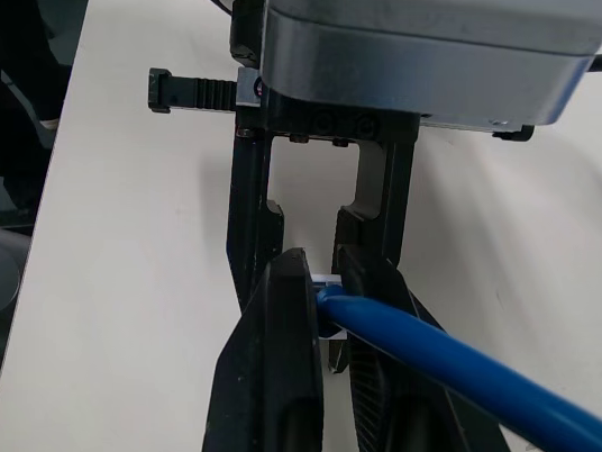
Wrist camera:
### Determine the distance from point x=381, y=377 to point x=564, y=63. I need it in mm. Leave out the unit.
57

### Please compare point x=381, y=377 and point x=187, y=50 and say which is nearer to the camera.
point x=381, y=377

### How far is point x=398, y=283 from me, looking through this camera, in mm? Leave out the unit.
78

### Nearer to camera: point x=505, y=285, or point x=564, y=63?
point x=564, y=63

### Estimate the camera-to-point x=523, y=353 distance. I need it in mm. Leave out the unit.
173

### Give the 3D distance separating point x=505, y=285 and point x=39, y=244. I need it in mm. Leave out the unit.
190

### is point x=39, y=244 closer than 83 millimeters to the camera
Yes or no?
No

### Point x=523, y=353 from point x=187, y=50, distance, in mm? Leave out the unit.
203

